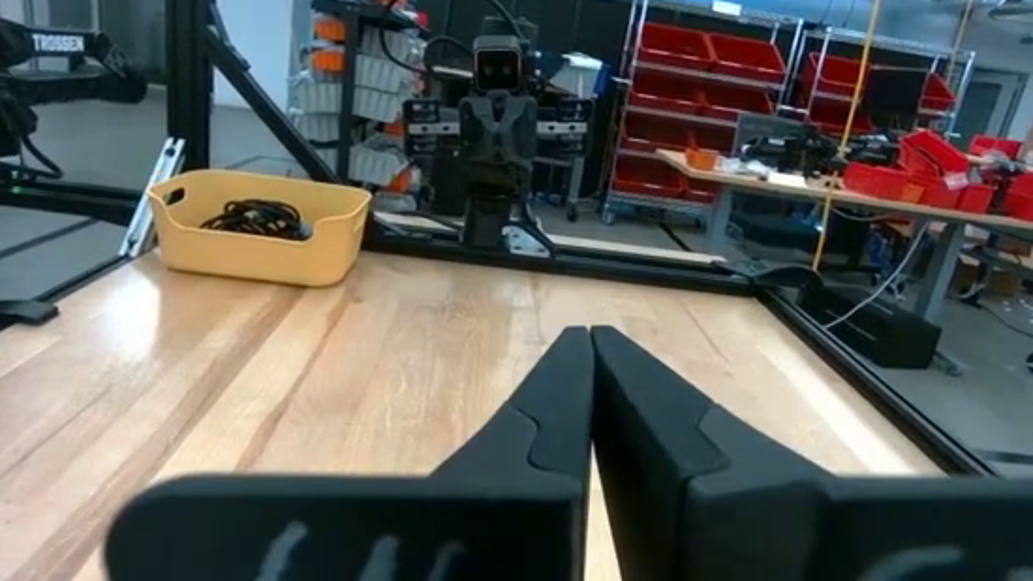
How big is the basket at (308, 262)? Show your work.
Actual size ≈ 19.0 cm
Edge pixels: (154, 214), (359, 240)
Size in pixels = √((359 - 154)² + (240 - 214)²) = 207 px
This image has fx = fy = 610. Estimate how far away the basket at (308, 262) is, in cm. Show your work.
Depth = focal length × actual size / size in pixels = 610 × 19.0 / 207 = 56.0 cm
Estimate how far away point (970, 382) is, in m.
2.592
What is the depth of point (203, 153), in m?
0.696
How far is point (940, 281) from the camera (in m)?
2.817
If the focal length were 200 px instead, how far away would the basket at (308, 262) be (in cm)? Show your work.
Depth = focal length × actual size / size in pixels = 200 × 19.0 / 207 = 18.4 cm
